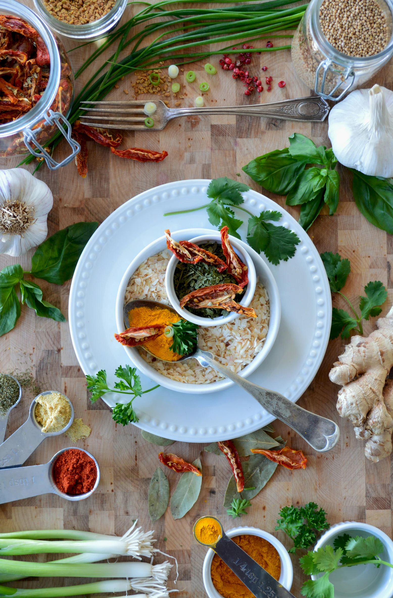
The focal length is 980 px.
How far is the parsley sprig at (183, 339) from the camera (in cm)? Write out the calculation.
Endpoints: (182, 318), (182, 356)
Physical size ≈ 2.6 cm
Size in the image = 356 - 318 = 38 px
Depth = focal length · physical size / size in the image = 980 · 2.6 / 38 = 67.1 cm
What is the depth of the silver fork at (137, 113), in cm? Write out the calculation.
Endpoints: (80, 116), (329, 110)
Physical size ≈ 18.2 cm
Size in the image = √((329 - 80)² + (116 - 110)²) = 249 px
Depth = focal length · physical size / size in the image = 980 · 18.2 / 249 = 71.6 cm
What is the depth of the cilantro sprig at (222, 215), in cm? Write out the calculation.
Endpoints: (174, 211), (287, 260)
Physical size ≈ 8.6 cm
Size in the image = √((287 - 174)² + (260 - 211)²) = 123 px
Depth = focal length · physical size / size in the image = 980 · 8.6 / 123 = 68.5 cm
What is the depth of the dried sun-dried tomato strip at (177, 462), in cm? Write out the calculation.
Endpoints: (159, 453), (201, 475)
Physical size ≈ 3.5 cm
Size in the image = √((201 - 159)² + (475 - 453)²) = 47 px
Depth = focal length · physical size / size in the image = 980 · 3.5 / 47 = 73.0 cm
